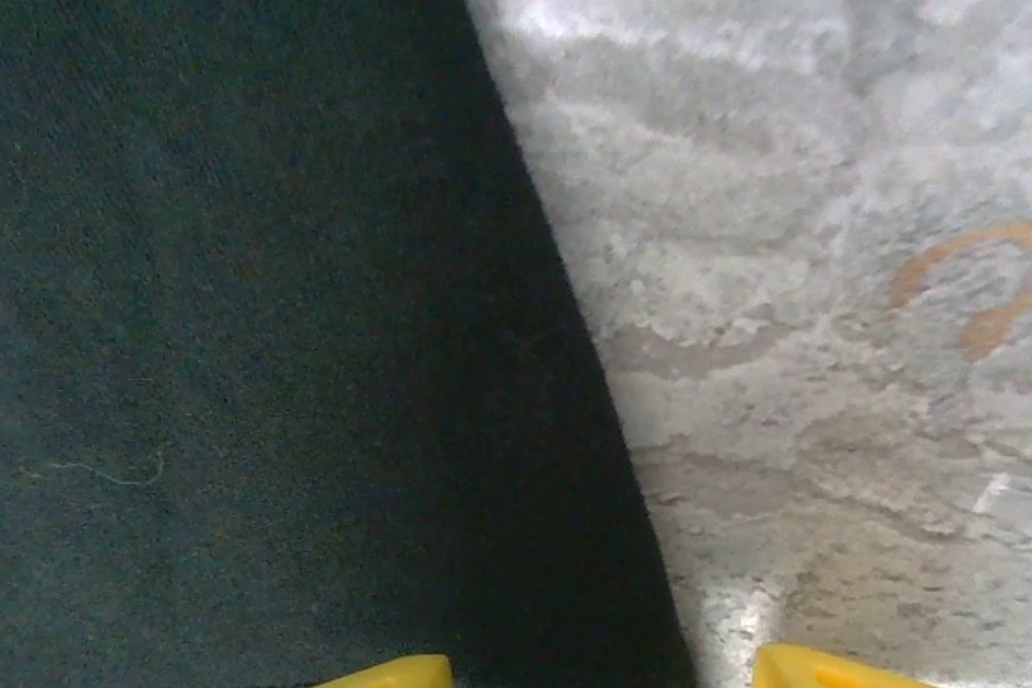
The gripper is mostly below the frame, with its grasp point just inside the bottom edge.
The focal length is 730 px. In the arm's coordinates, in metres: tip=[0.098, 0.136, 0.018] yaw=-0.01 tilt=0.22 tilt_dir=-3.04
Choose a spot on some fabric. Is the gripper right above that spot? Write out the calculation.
Fabric: at (310, 438)
Where the gripper would land: (613, 648)
Gap right in the picture ≈ -0.039 m
Gap up in the picture ≈ 0.030 m
Picture right, in the arm's axes = (cos(yaw), sin(yaw)) = (cos(-0.01), sin(-0.01)) = (1.000, -0.010)
Picture up, in the arm's axes = (-sin(yaw), cos(yaw)) = (0.010, 1.000)
Move = gap right · picture right + gap up · picture up = -0.039 · (1.000, -0.010) + 0.030 · (0.010, 1.000) = (-0.039, 0.030) m
Goal = tip + move = (0.098, 0.136) + (-0.039, 0.030) = (0.059, 0.166) m
Length of the move = √((-0.039)² + 0.030²) = 0.049 m
Lined up (within 0.02 m)? 0.049 ≥ 0.02, so no
